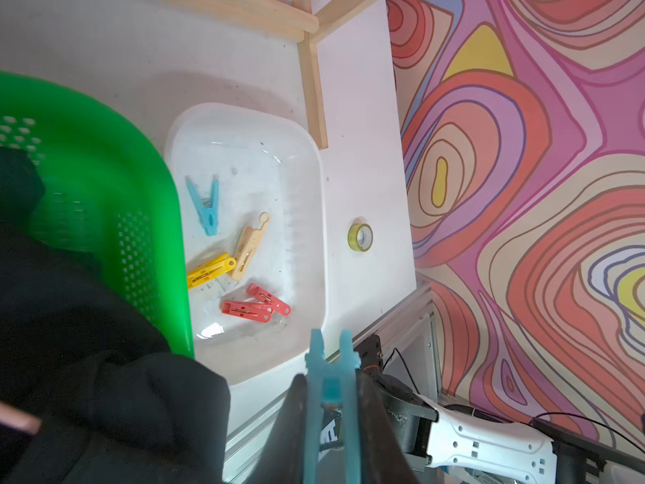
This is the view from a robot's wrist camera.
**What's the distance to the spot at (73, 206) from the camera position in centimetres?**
22.2 centimeters

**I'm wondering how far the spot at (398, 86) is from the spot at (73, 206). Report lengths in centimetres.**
58.1 centimeters

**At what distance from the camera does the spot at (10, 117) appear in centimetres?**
14.8 centimeters

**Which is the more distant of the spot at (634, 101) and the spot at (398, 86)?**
the spot at (398, 86)

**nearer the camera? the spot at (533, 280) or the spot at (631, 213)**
the spot at (631, 213)

